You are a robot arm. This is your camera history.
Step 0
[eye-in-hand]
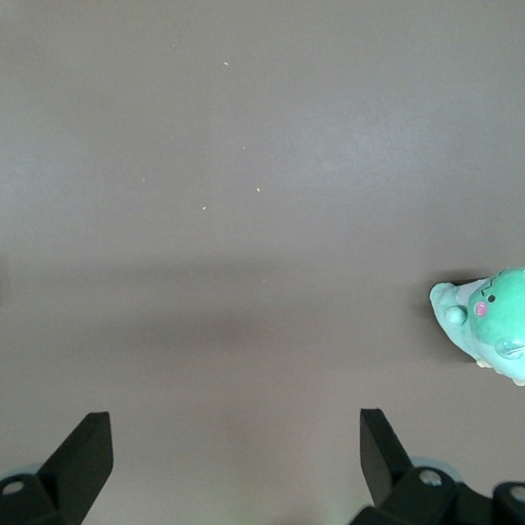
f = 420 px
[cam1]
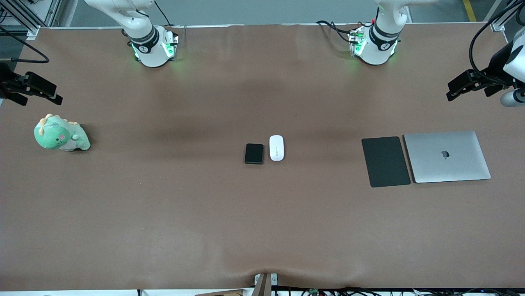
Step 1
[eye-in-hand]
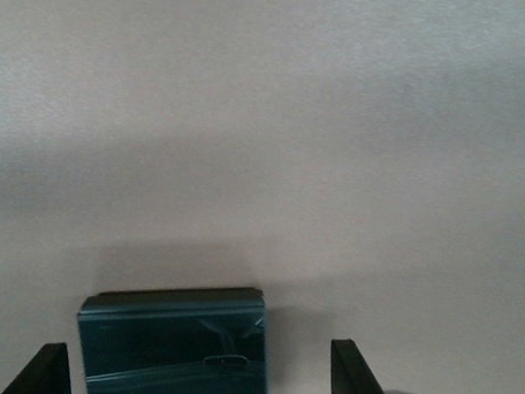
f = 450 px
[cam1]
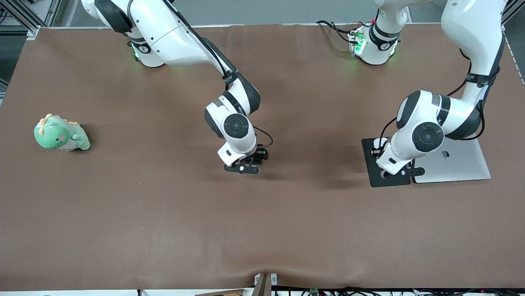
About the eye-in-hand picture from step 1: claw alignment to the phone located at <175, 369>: 0.3 inches to the left and 0.1 inches down
